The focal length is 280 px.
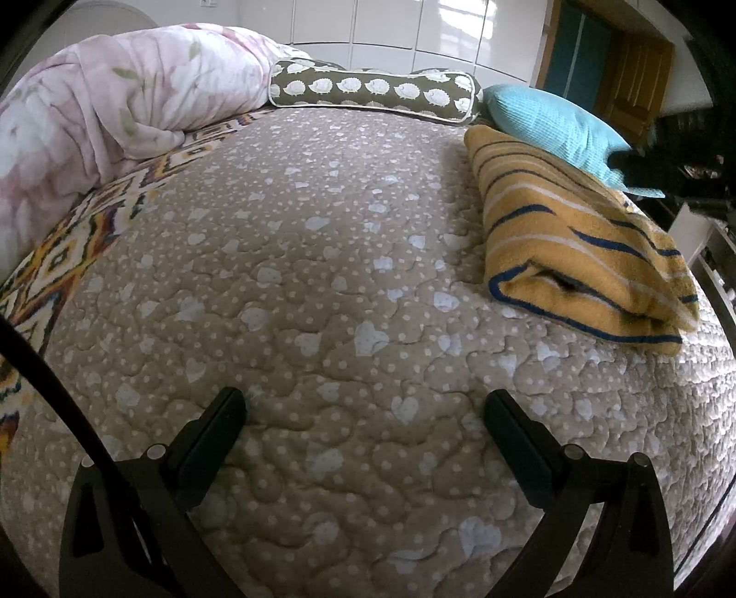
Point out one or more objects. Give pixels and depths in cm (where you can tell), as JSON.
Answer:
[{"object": "pink floral duvet", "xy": [115, 101]}, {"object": "hedgehog-print bolster", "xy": [373, 90], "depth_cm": 39.4}, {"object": "bare beige quilt", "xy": [322, 276], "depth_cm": 15.1}, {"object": "patterned blanket", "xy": [69, 249]}, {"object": "blue pillow", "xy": [548, 124], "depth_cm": 34.0}, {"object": "black cable", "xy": [46, 382]}]

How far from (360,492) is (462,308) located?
0.103 metres

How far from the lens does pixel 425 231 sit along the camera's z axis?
18.7 cm

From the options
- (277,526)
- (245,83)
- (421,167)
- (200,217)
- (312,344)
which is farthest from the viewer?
(245,83)

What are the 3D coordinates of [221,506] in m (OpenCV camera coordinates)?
(-0.051, 0.069, 0.071)

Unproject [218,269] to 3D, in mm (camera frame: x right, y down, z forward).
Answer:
(-86, -23, 147)

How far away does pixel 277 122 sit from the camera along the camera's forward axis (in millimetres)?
370

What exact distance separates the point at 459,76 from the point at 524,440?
548 mm

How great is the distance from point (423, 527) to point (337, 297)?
0.364ft

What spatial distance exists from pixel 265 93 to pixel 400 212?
49.8cm

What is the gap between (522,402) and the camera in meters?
0.110

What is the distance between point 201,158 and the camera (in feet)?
0.864

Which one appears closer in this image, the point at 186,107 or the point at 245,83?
the point at 186,107

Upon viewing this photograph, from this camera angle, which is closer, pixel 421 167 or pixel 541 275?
pixel 541 275

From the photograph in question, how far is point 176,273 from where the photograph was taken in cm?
14.1

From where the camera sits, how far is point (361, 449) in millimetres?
95

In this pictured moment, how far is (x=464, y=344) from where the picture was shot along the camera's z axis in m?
0.129

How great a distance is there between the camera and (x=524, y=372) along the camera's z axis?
120mm
